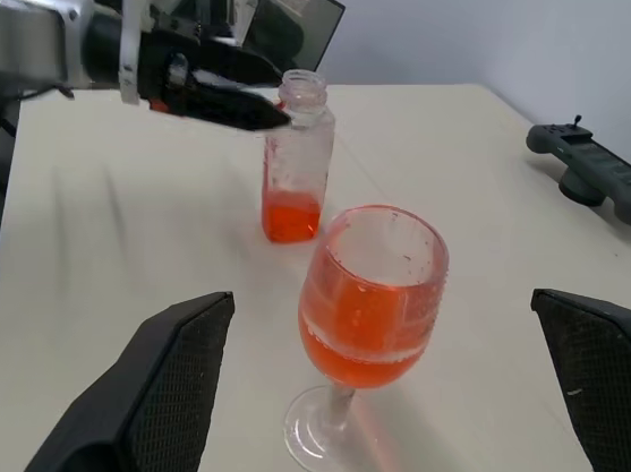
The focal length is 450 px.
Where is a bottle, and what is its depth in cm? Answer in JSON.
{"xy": [298, 149], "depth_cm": 36.8}
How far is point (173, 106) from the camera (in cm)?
31.0
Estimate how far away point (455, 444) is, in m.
0.315
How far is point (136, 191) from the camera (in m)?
0.460
